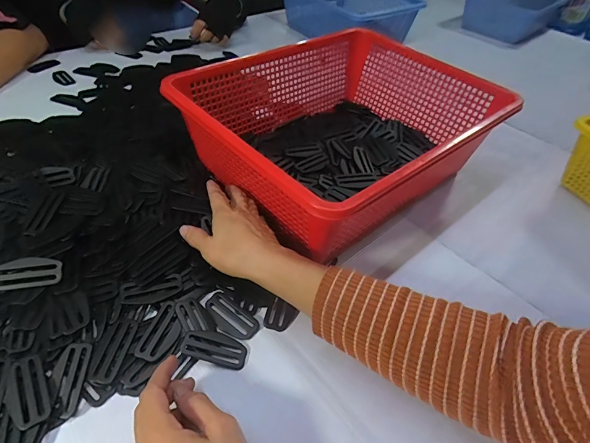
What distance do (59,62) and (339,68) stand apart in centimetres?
55.4

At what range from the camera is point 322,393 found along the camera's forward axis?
322 mm

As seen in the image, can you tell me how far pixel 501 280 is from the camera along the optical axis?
43.2 centimetres

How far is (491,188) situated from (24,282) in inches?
23.66

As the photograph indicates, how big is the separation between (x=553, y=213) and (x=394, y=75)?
1.058 feet

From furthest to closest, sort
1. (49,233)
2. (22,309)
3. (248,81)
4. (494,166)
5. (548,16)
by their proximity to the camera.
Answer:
(548,16) > (494,166) > (248,81) > (49,233) > (22,309)

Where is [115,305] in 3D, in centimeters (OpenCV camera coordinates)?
(-17.4, 8.1, 35.0)

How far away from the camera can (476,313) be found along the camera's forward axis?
295mm

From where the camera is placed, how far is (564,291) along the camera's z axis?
0.43m

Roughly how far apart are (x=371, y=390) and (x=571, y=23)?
5.280 ft

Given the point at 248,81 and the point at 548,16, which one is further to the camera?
the point at 548,16

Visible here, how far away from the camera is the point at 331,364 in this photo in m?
0.34

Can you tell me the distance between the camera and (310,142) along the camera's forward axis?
546 mm

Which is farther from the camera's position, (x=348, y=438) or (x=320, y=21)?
(x=320, y=21)

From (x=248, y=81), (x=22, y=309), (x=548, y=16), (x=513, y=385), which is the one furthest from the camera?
(x=548, y=16)

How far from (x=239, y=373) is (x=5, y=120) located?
565mm

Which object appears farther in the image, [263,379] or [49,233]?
[49,233]

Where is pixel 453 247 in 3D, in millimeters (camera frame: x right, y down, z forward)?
(199, 32, 456)

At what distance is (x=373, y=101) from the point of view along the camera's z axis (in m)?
0.64

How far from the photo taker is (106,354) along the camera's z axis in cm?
32.2

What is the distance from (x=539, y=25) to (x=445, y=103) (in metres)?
1.03

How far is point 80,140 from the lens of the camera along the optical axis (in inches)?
20.50

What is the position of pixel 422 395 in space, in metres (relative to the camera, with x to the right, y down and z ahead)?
(0.102, 0.140, 0.292)
